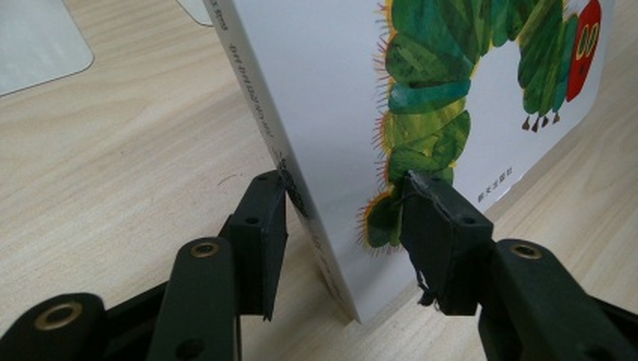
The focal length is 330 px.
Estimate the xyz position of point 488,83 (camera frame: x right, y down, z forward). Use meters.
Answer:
(0.056, -0.032, 0.107)

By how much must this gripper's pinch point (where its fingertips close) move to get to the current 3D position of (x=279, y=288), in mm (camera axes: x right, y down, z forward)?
(-26, 36, 17)

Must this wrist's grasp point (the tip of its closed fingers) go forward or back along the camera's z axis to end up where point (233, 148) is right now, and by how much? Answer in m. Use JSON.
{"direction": "forward", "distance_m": 0.043}

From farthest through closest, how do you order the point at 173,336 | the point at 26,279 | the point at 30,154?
the point at 30,154, the point at 26,279, the point at 173,336

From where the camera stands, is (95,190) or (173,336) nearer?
(173,336)

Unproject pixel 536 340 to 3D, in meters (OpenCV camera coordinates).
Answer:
(0.032, 0.024, 0.048)

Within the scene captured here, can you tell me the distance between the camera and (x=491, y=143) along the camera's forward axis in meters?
0.129

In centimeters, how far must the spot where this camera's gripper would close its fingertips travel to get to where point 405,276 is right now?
3.5

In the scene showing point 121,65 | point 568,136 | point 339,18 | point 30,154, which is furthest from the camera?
point 568,136

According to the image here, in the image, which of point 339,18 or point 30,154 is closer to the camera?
point 339,18

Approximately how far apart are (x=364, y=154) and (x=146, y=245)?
0.322ft

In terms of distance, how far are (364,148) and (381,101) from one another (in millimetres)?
12

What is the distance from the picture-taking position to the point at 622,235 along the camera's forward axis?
167 mm

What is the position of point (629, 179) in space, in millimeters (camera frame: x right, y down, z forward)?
(178, -1, 186)

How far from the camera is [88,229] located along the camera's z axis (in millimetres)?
129

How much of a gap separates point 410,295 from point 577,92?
0.486 ft

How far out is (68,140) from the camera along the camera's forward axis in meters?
0.146

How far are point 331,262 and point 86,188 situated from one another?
0.367 feet

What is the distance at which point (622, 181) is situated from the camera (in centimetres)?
18.5

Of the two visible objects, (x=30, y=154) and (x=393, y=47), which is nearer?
(x=393, y=47)

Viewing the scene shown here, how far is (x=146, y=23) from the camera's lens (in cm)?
18.6

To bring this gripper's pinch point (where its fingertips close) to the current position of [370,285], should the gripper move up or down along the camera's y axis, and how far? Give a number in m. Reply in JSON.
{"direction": "down", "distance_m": 0.026}

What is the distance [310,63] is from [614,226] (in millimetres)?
192

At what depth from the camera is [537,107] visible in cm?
15.0

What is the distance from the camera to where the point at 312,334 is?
124 mm

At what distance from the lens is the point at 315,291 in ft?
0.433

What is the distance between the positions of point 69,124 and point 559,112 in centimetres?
24.4
